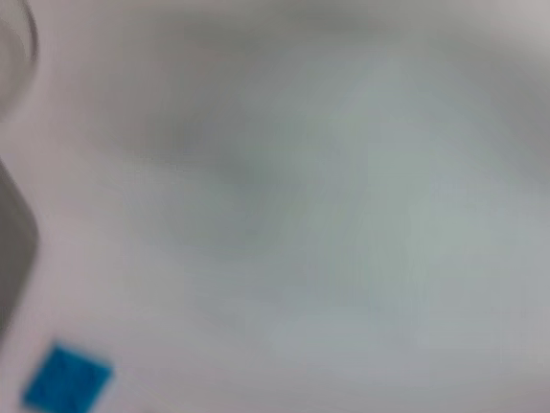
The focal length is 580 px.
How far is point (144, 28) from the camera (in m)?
0.388
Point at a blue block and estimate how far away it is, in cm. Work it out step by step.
Position in the image: (66, 385)
Edge pixels: (35, 370), (97, 401)
Apparent span = √((97 − 35)² + (401 − 370)²) = 69 px
Actual span ≈ 3.5 cm
Distance from the camera = focal length × actual span / apparent span = 580 × 3.5 / 69 = 29.4 cm
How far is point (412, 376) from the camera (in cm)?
30.0
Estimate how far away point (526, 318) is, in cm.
31.9
